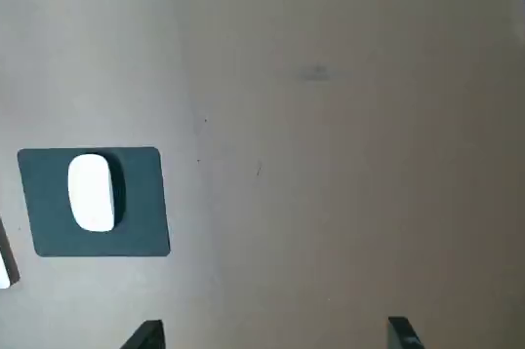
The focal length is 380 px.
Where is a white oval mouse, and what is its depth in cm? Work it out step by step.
Location: (91, 196)
Edges: (91, 154), (91, 230)
Apparent size = 230 − 154 = 76 px
Real size ≈ 11.1 cm
Depth = focal length × real size ÷ apparent size = 380 × 11.1 ÷ 76 = 55.5 cm
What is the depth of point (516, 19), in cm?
47.5
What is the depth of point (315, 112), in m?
0.51
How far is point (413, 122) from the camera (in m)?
0.51
